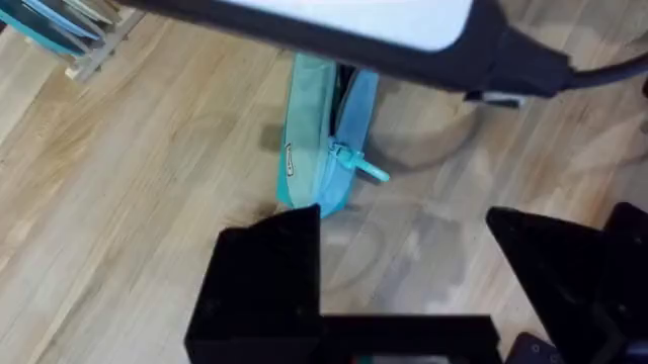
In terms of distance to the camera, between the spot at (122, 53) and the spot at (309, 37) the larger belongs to the spot at (122, 53).
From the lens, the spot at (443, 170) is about 0.41 m away.
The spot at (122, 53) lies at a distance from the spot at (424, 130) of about 0.37 m.
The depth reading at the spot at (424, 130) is 0.42 m.
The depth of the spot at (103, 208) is 0.42 m.
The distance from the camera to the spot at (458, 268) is 0.40 m.
